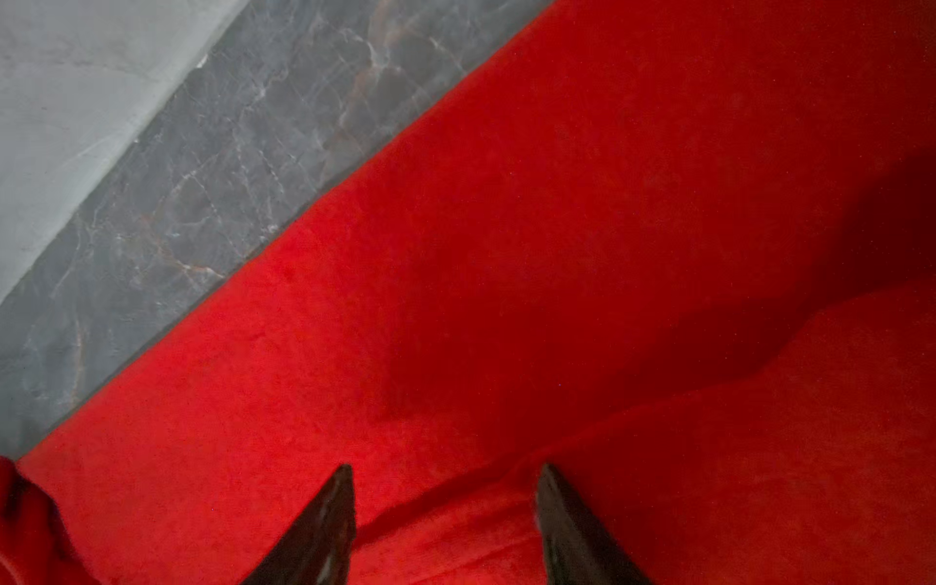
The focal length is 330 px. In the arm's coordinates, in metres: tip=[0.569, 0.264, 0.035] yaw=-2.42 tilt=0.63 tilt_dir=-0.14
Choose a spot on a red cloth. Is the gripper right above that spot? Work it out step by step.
Red cloth: at (554, 285)
Spot straight below the gripper: (463, 458)
Offset right in the picture ~ 0.029 m
Offset up in the picture ~ 0.052 m
Picture right, in the arm's axes = (cos(yaw), sin(yaw)) = (cos(-2.42), sin(-2.42)) = (-0.751, -0.661)
Picture up, in the arm's axes = (-sin(yaw), cos(yaw)) = (0.661, -0.751)
Move = offset right * picture right + offset up * picture up = 0.029 * (-0.751, -0.661) + 0.052 * (0.661, -0.751) = (0.013, -0.058) m
New position = tip + move = (0.569, 0.264) + (0.013, -0.058) = (0.582, 0.206) m
Length of the move = sqrt(0.013**2 + (-0.058)**2) = 0.059 m
Lined up (within 0.02 m)? 0.059 >= 0.02, so no
